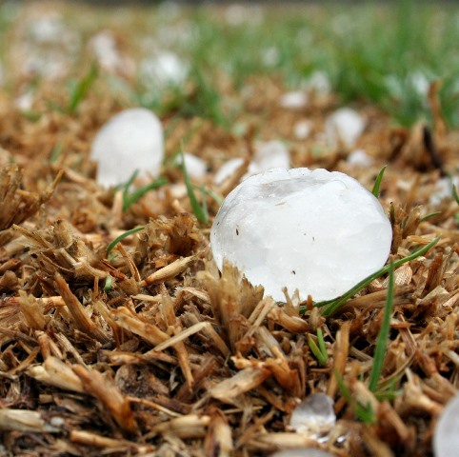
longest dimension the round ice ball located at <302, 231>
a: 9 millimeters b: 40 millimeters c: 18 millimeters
b
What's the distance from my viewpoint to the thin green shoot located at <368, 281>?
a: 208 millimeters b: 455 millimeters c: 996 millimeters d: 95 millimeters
a
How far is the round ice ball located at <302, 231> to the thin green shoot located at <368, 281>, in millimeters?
18 millimeters
